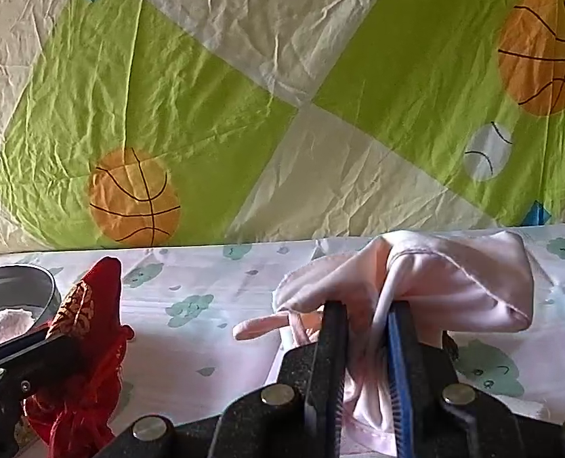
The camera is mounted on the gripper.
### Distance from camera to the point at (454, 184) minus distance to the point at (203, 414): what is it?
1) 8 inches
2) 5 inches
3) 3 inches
1

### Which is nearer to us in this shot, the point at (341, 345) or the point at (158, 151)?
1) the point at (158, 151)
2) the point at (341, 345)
2

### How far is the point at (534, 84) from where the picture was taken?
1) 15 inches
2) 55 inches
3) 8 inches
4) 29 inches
1

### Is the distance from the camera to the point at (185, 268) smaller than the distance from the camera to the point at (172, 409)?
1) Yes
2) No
2

